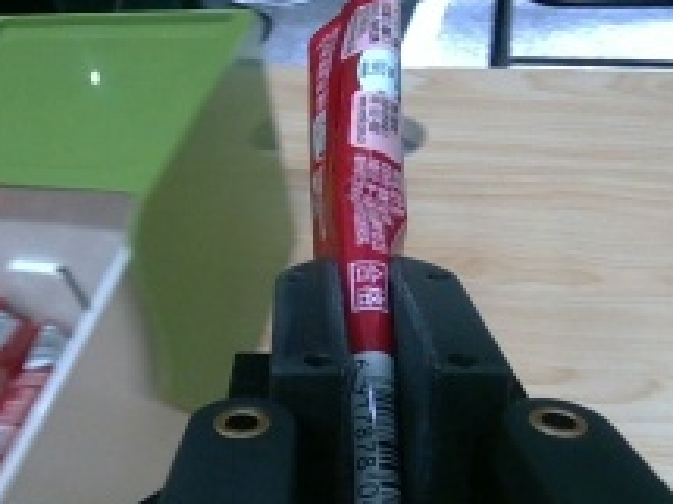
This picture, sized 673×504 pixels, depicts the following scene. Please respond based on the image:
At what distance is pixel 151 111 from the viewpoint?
241 millimetres

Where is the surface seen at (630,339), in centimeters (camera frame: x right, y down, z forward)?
(12.8, 3.9, 30.4)

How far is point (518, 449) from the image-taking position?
0.068 meters

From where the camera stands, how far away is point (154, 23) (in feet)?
0.956

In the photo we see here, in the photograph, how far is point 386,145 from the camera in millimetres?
118

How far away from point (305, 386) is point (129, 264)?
13.7cm

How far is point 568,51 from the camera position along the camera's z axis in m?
1.531

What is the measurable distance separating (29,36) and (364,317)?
0.269 meters

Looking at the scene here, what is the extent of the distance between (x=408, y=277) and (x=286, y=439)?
0.035m

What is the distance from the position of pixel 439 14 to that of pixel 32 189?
68.64 inches

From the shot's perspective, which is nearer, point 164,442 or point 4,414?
point 4,414

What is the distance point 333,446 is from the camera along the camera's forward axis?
7.7 cm

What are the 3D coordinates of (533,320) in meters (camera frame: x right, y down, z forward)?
(0.090, 0.032, 0.316)

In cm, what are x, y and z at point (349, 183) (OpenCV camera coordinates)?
(0.2, -1.1, 11.2)

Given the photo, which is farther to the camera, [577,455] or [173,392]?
[173,392]

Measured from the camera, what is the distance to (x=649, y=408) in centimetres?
27.8

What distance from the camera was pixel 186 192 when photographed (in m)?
0.228

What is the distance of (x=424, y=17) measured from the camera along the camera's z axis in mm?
1799

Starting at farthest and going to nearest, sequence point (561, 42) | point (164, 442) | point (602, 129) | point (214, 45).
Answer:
point (561, 42) > point (602, 129) > point (214, 45) > point (164, 442)

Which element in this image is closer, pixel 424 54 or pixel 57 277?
pixel 57 277

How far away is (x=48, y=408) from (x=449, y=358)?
0.126 m

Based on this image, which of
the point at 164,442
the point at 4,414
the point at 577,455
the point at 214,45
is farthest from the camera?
the point at 214,45

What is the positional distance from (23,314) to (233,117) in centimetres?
11.9
